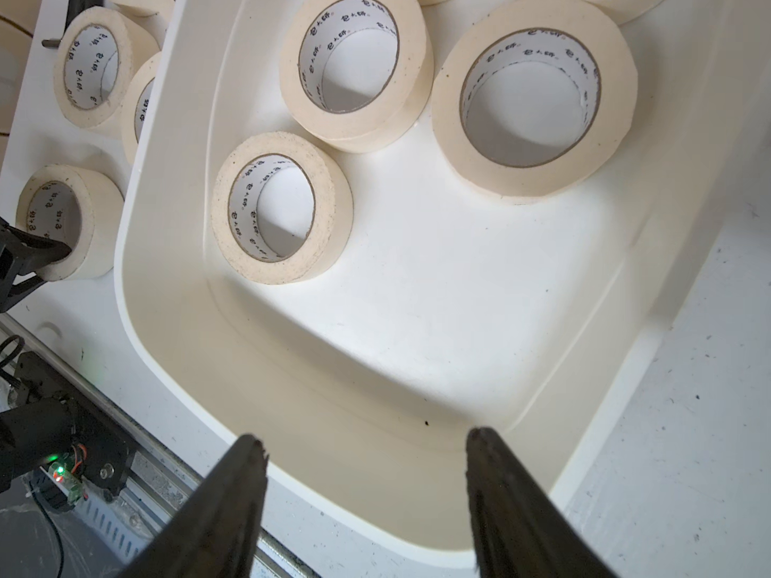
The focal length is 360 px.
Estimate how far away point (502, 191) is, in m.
0.23
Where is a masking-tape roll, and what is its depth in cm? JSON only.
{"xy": [555, 31], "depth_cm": 21.9}
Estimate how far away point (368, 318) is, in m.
0.29
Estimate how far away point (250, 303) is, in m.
0.33
